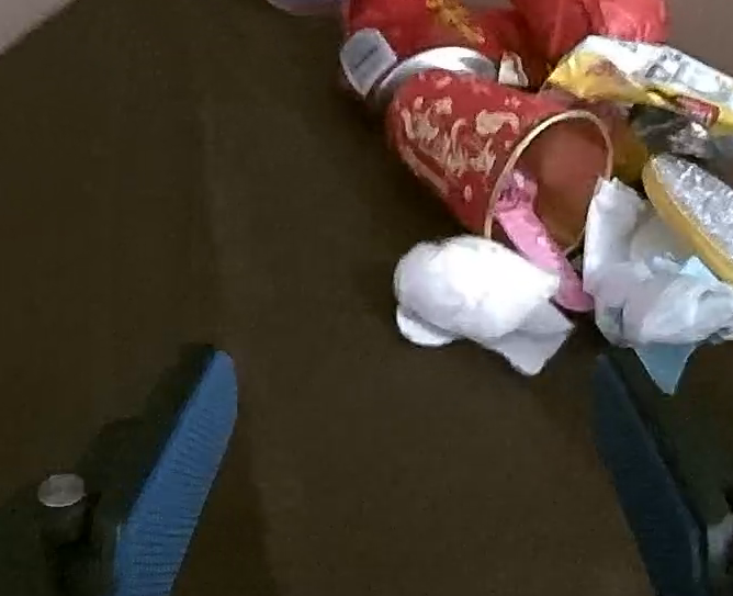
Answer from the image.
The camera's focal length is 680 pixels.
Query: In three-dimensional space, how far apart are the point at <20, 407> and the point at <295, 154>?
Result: 0.176m
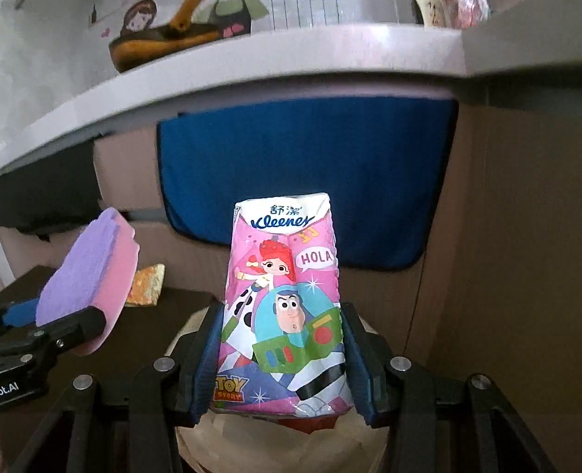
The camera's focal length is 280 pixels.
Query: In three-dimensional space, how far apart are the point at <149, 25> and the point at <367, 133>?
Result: 1.039m
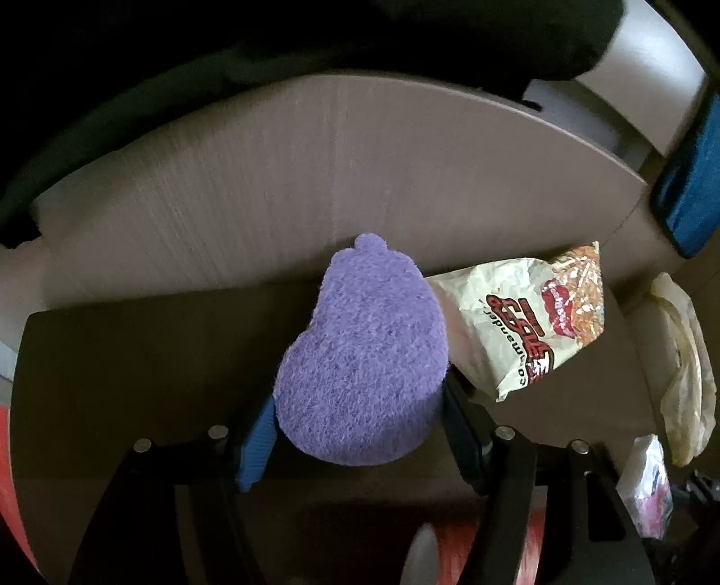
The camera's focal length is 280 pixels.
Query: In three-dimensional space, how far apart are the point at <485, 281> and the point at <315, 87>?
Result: 0.130m
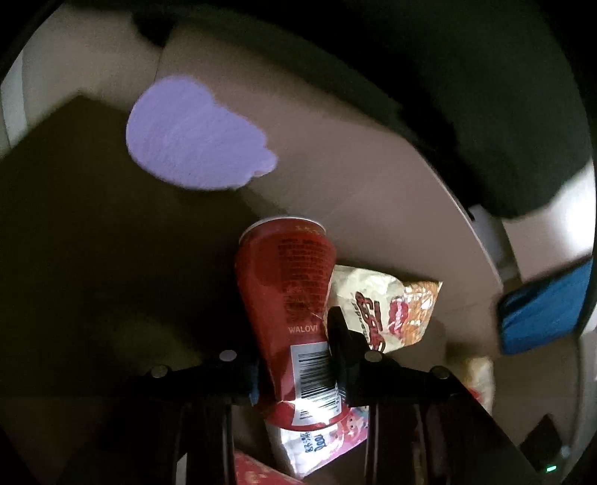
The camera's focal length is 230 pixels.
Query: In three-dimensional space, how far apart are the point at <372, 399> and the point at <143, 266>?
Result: 0.138m
